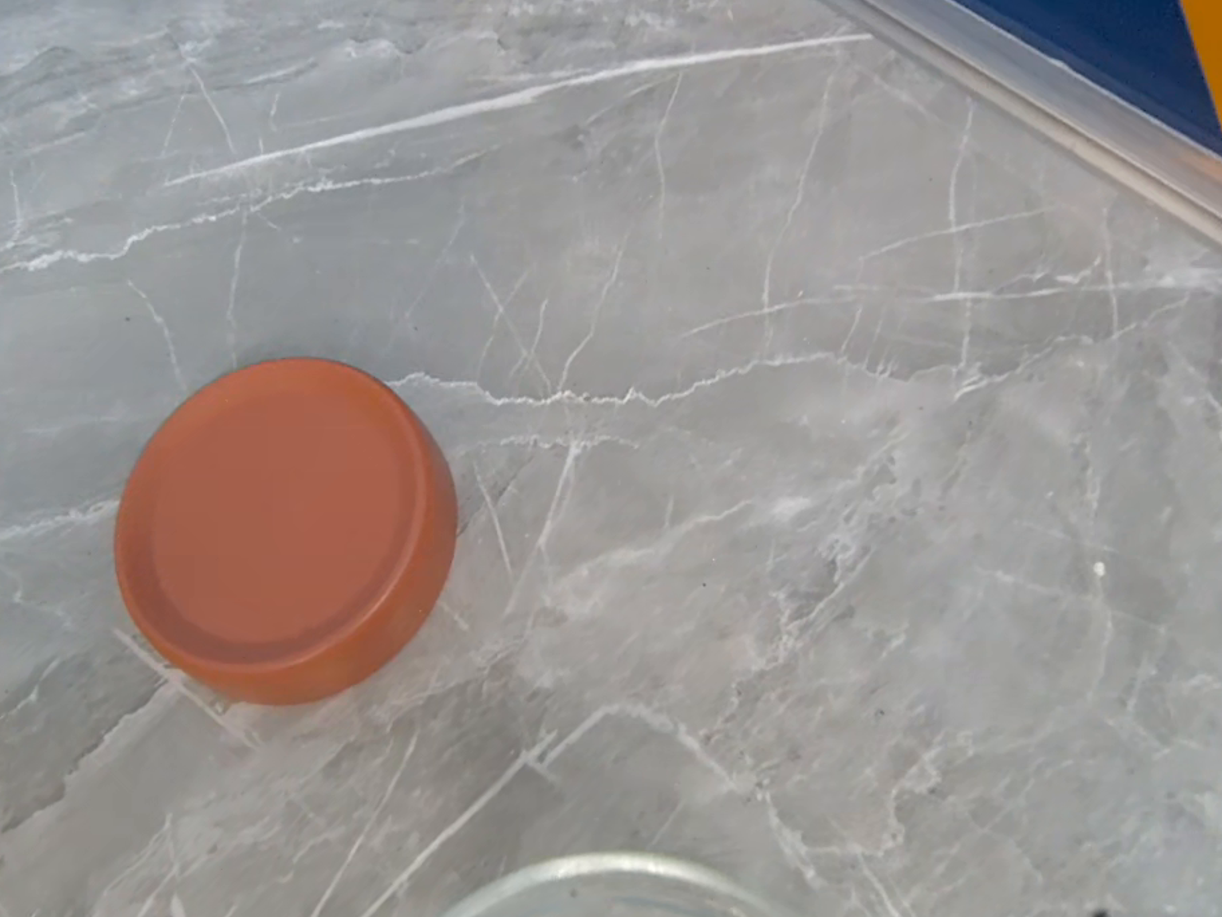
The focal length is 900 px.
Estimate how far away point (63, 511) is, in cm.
25.1
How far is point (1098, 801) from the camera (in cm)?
20.3
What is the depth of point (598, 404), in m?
0.25
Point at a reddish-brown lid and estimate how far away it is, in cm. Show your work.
Location: (286, 531)
Edge pixels: (170, 416), (401, 647)
Apparent size = √((401 − 170)² + (647 − 416)²) = 327 px
Physical size ≈ 8.4 cm
Distance = focal length × physical size / apparent size = 900 × 8.4 / 327 = 23.1 cm
